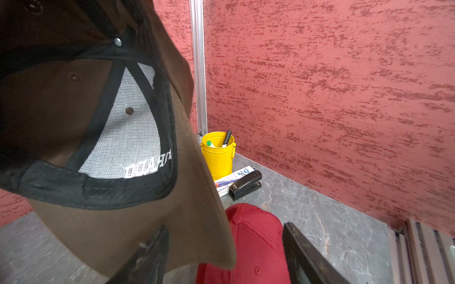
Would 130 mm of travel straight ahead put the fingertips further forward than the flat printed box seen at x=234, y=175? No.
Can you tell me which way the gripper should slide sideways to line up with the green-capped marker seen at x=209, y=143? Left.
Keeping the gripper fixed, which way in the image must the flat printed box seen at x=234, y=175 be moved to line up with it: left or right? Left.
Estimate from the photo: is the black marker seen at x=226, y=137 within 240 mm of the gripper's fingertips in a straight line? No.
